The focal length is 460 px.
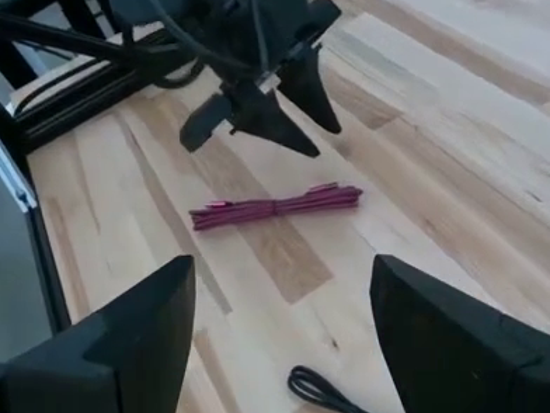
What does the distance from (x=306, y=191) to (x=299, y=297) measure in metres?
0.115

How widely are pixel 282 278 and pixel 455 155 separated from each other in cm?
20.6

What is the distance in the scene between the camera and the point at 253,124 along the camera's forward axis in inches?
15.50

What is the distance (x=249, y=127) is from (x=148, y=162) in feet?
0.667

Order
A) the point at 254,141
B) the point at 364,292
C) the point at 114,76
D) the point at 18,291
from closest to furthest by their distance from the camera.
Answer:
the point at 364,292 < the point at 254,141 < the point at 114,76 < the point at 18,291

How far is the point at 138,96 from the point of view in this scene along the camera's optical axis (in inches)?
25.07

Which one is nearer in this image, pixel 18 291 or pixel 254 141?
pixel 254 141

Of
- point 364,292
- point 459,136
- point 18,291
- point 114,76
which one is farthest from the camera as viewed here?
point 18,291

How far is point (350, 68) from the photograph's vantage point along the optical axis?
56.3cm

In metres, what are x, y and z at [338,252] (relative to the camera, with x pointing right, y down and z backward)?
(0.057, 0.041, -0.417)

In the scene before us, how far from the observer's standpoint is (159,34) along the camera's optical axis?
69.4 centimetres

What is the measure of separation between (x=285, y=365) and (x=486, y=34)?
0.441m

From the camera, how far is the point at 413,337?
86 millimetres

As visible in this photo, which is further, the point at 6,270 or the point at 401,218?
the point at 6,270

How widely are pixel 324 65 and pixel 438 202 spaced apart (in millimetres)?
249

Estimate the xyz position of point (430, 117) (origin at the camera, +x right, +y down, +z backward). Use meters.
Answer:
(0.161, -0.094, -0.486)

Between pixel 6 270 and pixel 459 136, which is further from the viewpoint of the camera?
pixel 6 270

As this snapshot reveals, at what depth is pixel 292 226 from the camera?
0.445 metres

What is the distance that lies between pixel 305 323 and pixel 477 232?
16.6cm

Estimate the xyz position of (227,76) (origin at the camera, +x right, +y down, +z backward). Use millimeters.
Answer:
(-39, -108, -373)

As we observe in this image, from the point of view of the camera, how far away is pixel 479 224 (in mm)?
403

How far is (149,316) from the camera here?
0.237 ft

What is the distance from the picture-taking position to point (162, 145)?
56.2 centimetres
